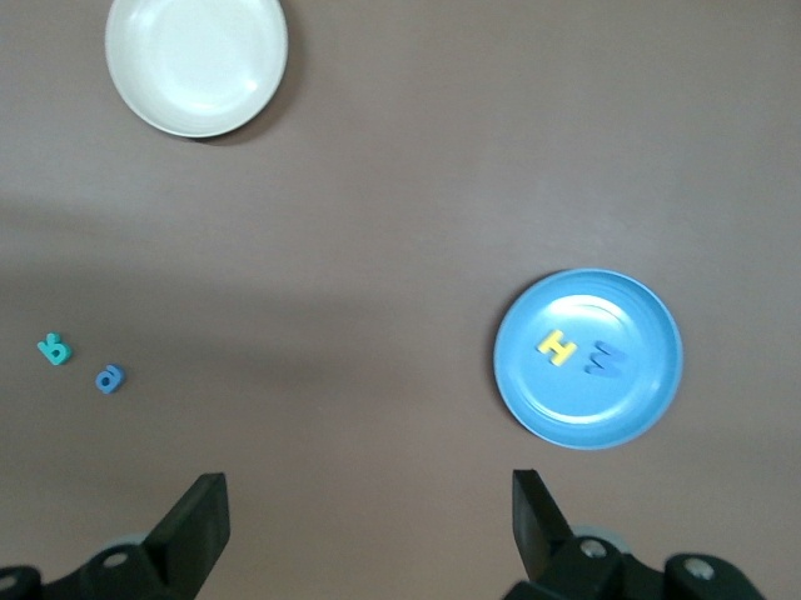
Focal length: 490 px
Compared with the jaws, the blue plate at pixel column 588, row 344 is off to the right.
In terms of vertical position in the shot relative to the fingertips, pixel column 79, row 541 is further down.
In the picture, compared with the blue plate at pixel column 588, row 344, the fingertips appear lower.
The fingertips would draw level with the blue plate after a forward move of 36.9 centimetres.
